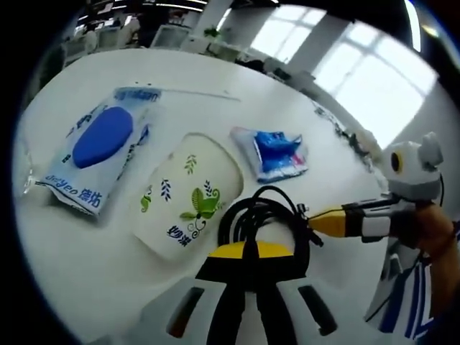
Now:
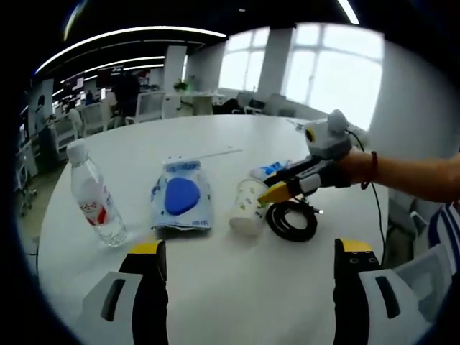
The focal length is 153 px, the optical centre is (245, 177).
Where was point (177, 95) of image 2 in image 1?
[204, 39]
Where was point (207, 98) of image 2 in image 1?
[233, 52]
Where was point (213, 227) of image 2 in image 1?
[111, 211]
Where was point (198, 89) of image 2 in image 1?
[228, 42]
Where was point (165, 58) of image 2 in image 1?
[207, 4]
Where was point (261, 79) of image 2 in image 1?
[296, 54]
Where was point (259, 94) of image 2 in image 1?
[289, 67]
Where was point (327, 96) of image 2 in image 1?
[357, 98]
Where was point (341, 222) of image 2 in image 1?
[339, 264]
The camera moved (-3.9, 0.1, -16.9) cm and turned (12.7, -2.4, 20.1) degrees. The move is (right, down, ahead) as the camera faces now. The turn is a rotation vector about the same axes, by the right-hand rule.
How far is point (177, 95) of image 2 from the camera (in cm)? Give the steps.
Match in image 1: (204, 39)
Lens distortion: too large to triangulate
Estimated depth ≈ 258.2 cm
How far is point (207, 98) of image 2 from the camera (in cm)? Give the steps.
Match in image 1: (233, 52)
Lens distortion: too large to triangulate
Estimated depth ≈ 296.6 cm
